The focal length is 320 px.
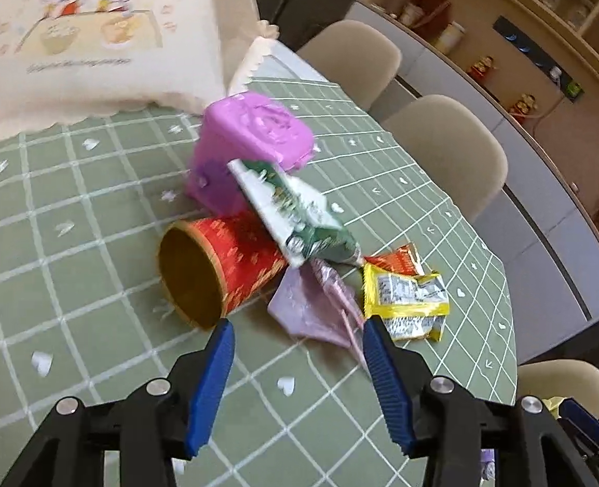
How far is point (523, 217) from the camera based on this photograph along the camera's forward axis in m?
0.964

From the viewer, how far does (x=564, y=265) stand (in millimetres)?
881

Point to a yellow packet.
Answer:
(406, 304)

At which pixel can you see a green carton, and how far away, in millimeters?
[300, 215], 189 millimeters

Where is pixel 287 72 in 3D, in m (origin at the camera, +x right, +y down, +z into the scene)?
(-0.023, -0.335, 0.563)

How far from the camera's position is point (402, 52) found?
1.092 m

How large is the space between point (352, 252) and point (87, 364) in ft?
0.752

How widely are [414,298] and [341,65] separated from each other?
1.037 m

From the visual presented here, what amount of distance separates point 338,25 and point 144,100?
1.059m

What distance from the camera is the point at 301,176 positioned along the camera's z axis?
0.374 meters

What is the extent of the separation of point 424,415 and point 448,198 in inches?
22.32

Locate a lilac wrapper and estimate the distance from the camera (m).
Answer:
(310, 304), 0.255 m

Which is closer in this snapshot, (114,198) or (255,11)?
(114,198)

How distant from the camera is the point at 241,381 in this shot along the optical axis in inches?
8.05

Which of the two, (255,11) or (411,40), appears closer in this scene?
(255,11)

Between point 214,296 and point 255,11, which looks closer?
point 214,296

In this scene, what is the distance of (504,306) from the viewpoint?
449mm

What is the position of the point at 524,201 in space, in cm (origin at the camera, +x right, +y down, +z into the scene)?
(82.2, -15.8, 94.8)

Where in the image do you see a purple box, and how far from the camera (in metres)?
[247,147], 0.214 metres

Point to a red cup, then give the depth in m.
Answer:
(217,271), 0.172 m

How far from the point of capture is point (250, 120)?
224 millimetres

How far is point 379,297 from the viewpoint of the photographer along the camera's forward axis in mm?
284
